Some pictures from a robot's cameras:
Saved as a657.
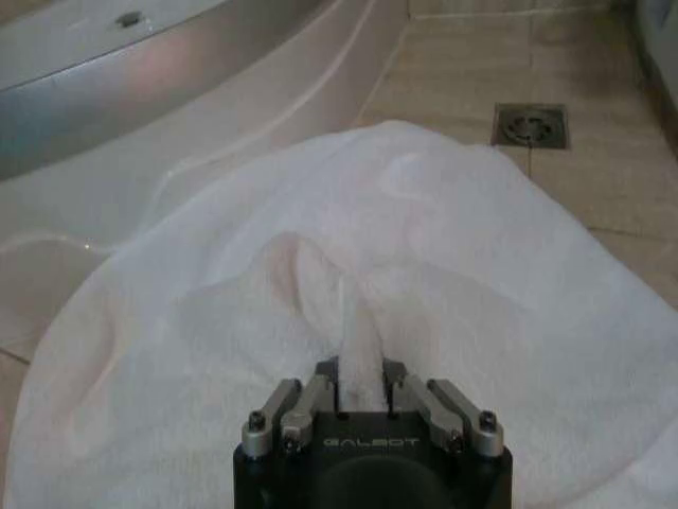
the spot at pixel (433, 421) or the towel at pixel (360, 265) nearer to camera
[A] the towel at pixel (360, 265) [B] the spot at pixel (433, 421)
[B]
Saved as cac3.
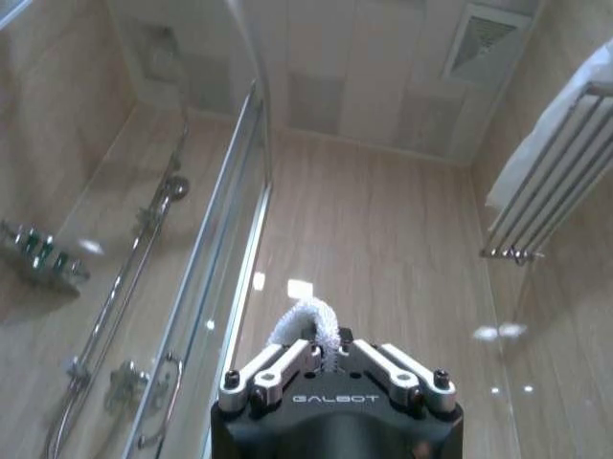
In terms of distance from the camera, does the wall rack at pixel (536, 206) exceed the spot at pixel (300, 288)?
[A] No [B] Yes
[A]
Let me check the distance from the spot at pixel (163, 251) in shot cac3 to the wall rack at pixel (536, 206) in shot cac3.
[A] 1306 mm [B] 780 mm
[A]
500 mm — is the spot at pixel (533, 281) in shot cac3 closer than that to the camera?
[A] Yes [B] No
[B]
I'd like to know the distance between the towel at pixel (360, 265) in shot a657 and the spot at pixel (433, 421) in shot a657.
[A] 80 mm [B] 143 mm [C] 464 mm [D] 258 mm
[B]
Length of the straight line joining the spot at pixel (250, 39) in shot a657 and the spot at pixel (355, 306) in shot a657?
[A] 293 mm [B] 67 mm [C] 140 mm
[A]
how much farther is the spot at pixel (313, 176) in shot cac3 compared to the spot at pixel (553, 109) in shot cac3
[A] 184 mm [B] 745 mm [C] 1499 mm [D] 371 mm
[B]
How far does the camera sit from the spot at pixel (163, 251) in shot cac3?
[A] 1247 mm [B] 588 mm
[A]
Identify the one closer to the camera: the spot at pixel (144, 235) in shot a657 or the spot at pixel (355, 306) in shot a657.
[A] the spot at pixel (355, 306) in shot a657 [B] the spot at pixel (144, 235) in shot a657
[A]
